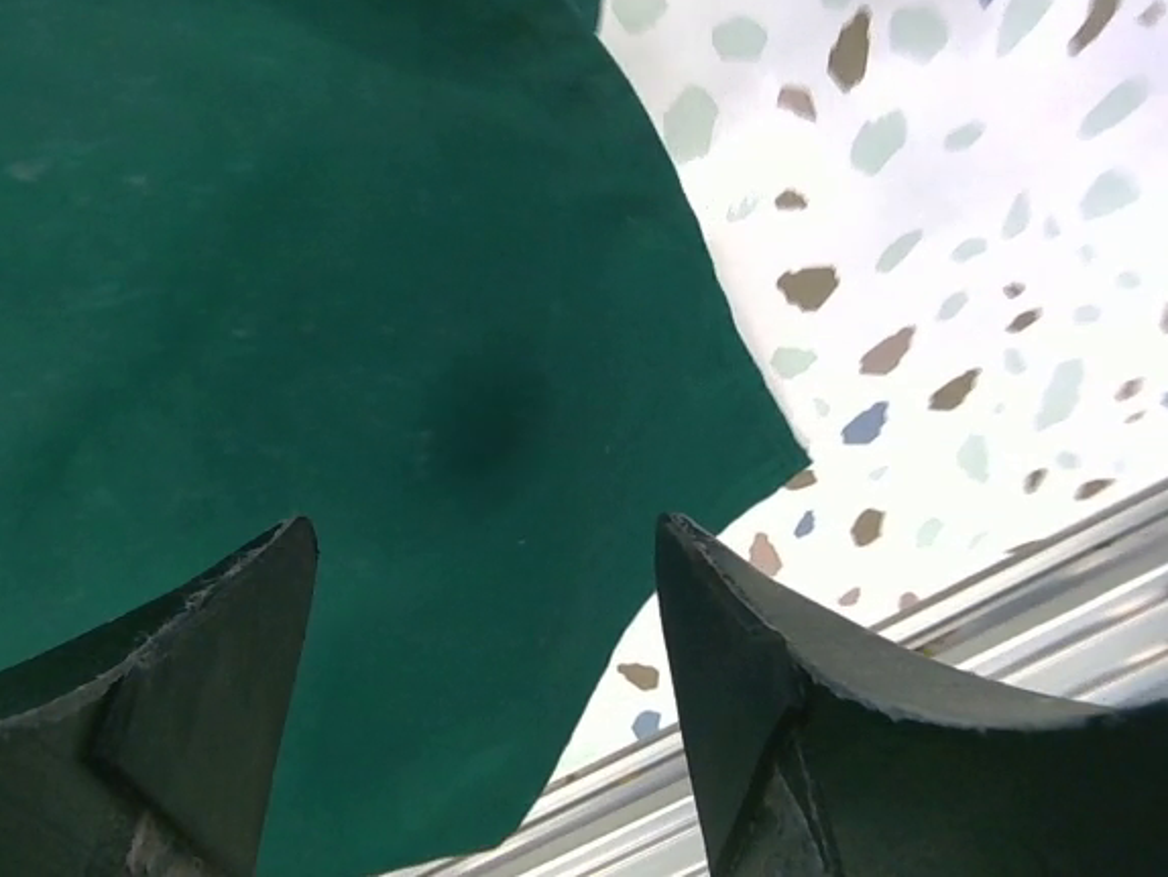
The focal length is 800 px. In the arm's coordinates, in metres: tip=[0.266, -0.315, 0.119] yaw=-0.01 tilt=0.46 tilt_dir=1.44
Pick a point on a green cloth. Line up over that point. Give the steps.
Green cloth: at (275, 210)
Going straight down, the gripper lands at: (480, 394)
Offset right in the image ≈ -0.046 m
Offset up in the image ≈ 0.050 m
Image right, in the arm's axes = (cos(yaw), sin(yaw)) = (cos(-0.01), sin(-0.01)) = (1.000, -0.010)
Image up, in the arm's axes = (-sin(yaw), cos(yaw)) = (0.010, 1.000)
Move = offset right × image right + offset up × image up = -0.046 × (1.000, -0.010) + 0.050 × (0.010, 1.000) = (-0.045, 0.050) m
New position = tip + move = (0.266, -0.315) + (-0.045, 0.050) = (0.221, -0.265) m
Length of the move = √((-0.045)² + 0.050²) = 0.067 m
Lined up before moving (within 0.02 m)? 0.067 ≥ 0.02, so no
